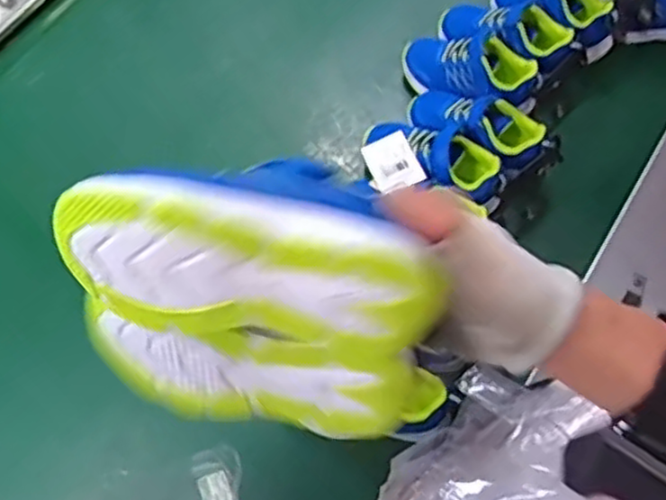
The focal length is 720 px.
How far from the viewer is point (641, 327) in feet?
1.20

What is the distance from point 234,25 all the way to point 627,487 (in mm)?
749

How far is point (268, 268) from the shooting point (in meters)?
0.29

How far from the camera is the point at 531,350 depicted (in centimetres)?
36.7

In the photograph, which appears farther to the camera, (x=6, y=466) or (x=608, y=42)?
(x=608, y=42)

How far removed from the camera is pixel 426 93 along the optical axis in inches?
34.43

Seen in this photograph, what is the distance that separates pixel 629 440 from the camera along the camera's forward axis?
0.36m

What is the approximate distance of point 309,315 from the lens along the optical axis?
1.006ft

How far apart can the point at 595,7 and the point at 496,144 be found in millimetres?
252

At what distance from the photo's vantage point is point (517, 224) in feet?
2.60

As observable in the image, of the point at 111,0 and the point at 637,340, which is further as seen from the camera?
the point at 111,0

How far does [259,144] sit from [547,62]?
0.35 m

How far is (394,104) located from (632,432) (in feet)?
1.96

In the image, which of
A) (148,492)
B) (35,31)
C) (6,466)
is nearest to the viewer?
(148,492)

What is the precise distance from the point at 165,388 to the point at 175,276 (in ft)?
0.28

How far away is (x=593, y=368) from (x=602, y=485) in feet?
0.19

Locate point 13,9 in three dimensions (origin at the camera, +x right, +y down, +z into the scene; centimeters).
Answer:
(-42.6, -31.9, 93.9)

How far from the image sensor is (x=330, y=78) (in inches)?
36.08

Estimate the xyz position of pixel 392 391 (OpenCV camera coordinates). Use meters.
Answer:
(0.028, 0.067, 0.339)

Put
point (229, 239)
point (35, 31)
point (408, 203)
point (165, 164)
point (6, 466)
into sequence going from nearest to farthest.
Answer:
point (229, 239) → point (408, 203) → point (6, 466) → point (165, 164) → point (35, 31)

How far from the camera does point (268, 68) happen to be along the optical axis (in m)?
0.91

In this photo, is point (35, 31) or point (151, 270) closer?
point (151, 270)

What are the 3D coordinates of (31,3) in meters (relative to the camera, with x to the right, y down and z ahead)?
(-0.412, -0.336, 0.964)
